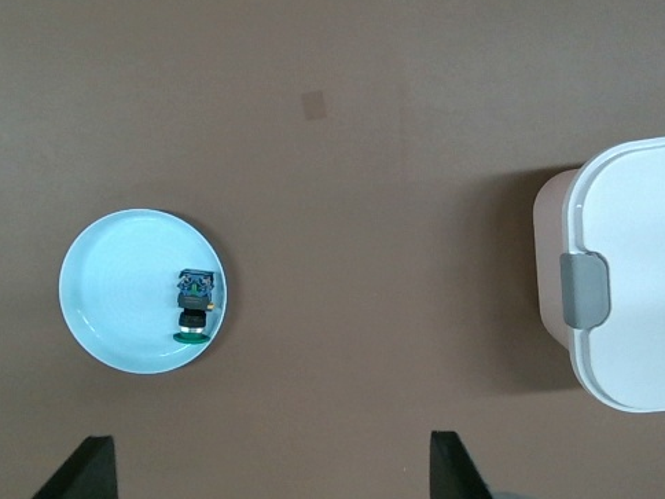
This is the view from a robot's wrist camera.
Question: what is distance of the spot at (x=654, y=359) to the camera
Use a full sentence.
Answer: The camera sees the spot at (x=654, y=359) at a depth of 0.466 m.

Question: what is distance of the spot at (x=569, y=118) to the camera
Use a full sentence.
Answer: The camera sees the spot at (x=569, y=118) at a depth of 0.591 m.

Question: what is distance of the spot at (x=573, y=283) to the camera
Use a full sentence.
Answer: The camera sees the spot at (x=573, y=283) at a depth of 0.461 m.

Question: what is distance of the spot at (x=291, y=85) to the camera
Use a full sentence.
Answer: The camera sees the spot at (x=291, y=85) at a depth of 0.573 m.

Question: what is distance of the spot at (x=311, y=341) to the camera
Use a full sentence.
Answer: The camera sees the spot at (x=311, y=341) at a depth of 0.608 m.

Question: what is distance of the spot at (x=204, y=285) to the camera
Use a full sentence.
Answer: The camera sees the spot at (x=204, y=285) at a depth of 0.573 m.

